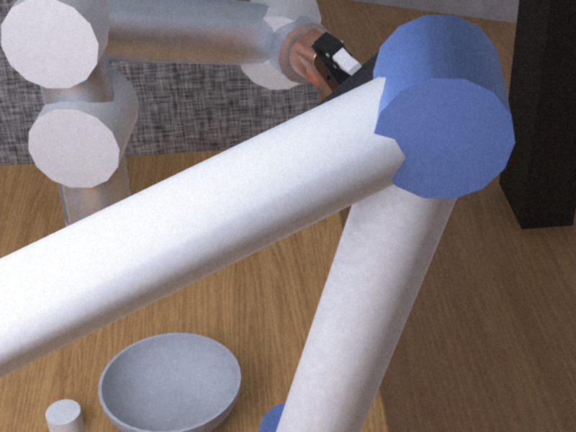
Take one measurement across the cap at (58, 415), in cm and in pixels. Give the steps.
True size ≈ 3.3 cm
Edges: (45, 415), (81, 415)
Apparent size = 81 − 45 = 36 px
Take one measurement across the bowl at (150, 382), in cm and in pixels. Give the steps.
True size ≈ 13.0 cm
Edges: (99, 382), (240, 382)
Apparent size = 240 − 99 = 141 px
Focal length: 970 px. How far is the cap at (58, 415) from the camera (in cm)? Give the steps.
Distance = focal length × true size / apparent size = 970 × 3.3 / 36 = 88.9 cm
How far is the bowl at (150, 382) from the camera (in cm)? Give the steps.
Distance = focal length × true size / apparent size = 970 × 13.0 / 141 = 89.4 cm
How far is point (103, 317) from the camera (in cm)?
50.1
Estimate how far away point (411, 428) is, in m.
1.879
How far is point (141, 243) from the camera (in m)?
0.491
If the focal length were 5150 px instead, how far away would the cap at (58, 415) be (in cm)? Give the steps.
Distance = focal length × true size / apparent size = 5150 × 3.3 / 36 = 472.1 cm
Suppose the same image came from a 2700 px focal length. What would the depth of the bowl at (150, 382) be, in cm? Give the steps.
Distance = focal length × true size / apparent size = 2700 × 13.0 / 141 = 248.9 cm
